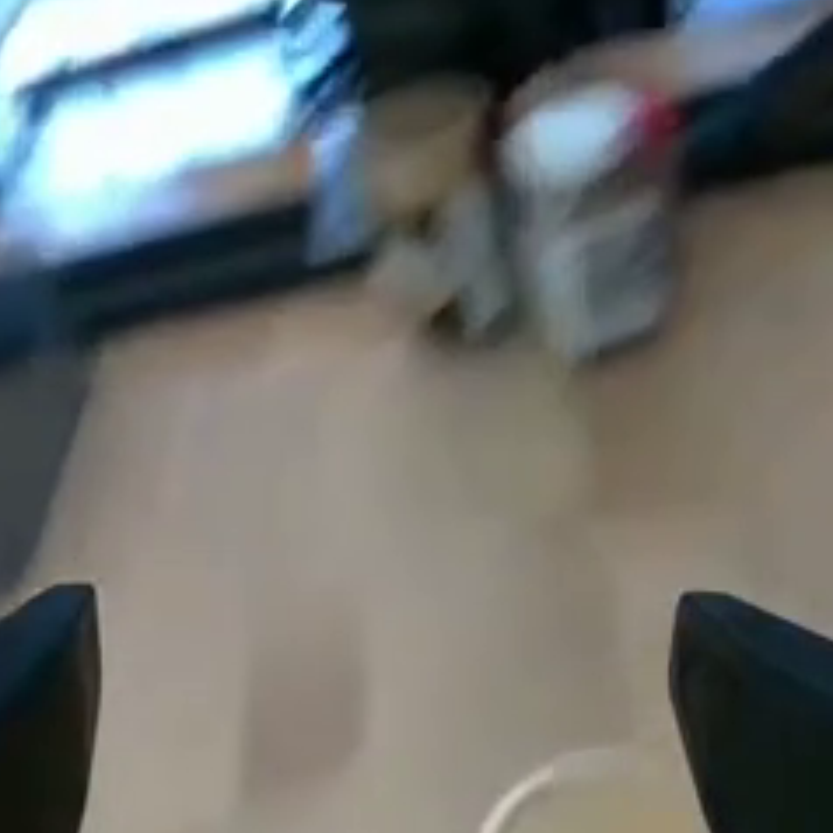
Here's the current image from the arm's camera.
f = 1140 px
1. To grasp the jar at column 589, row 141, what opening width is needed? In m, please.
The physical width of the jar at column 589, row 141 comes out to 0.064m.
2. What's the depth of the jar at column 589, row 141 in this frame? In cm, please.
The range from the camera to the jar at column 589, row 141 is 44.7cm.
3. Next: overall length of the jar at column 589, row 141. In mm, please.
The estimate for the length of the jar at column 589, row 141 is 113mm.
